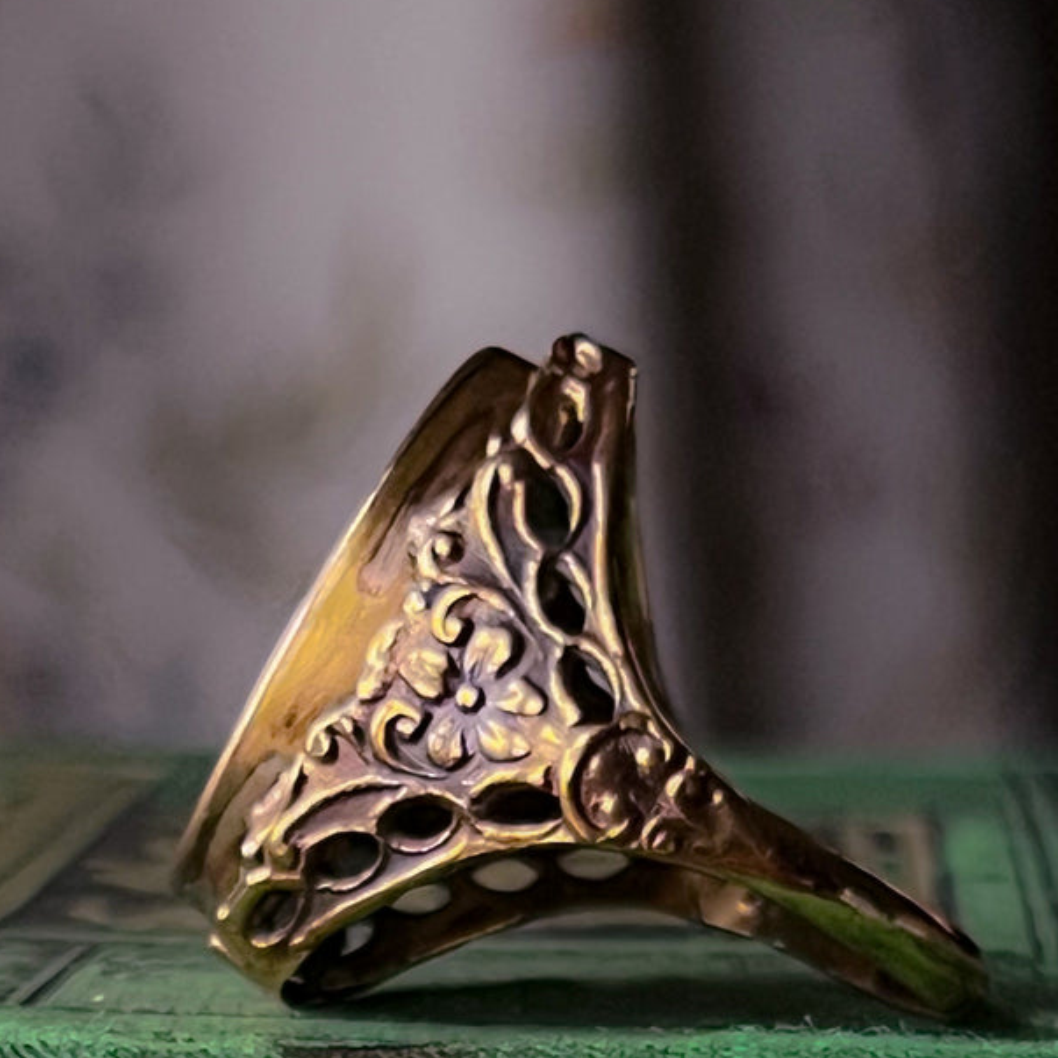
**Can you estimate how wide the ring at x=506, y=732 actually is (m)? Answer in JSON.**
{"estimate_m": 0.023}

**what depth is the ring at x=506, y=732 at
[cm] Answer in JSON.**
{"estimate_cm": 11.3}

